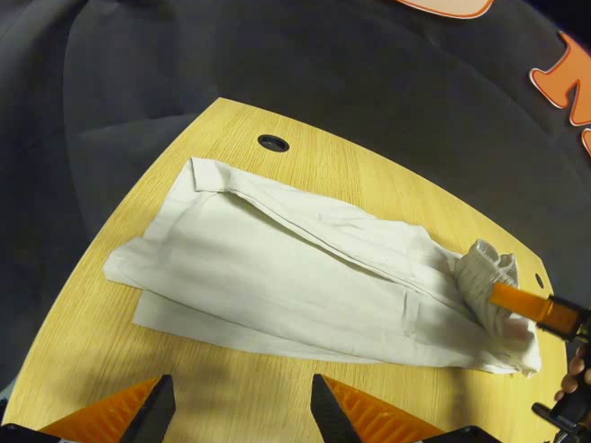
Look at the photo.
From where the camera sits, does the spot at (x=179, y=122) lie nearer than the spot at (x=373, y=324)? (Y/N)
N.
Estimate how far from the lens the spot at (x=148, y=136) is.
51 cm.
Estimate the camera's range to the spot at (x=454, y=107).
46 cm.
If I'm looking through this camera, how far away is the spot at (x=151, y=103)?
46 cm.
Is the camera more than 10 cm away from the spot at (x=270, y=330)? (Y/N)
Y.
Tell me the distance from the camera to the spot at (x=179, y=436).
15 cm.
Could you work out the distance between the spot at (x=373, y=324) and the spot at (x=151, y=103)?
55 cm.
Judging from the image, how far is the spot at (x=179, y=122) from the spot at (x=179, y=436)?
60 cm.
